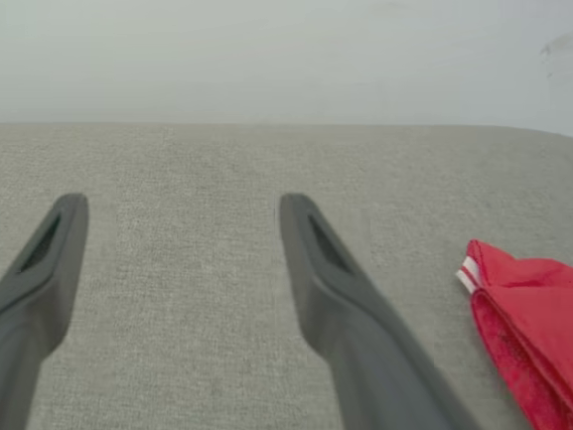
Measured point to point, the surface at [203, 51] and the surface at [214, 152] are 23.8cm apart.
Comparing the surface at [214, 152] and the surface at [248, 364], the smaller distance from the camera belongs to the surface at [248, 364].
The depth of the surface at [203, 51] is 60.0cm.
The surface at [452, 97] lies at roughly 66.8cm from the camera.
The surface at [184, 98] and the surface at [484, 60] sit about 37.4cm from each other.
